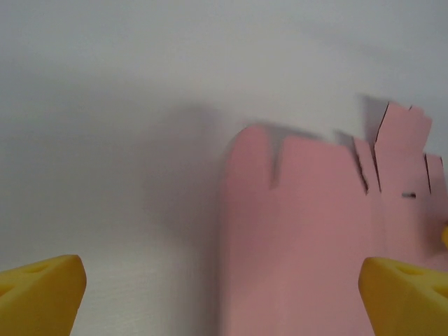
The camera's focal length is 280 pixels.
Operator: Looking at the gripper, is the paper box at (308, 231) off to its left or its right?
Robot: Right.
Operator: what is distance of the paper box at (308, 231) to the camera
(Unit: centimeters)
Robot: 21.0 centimeters.
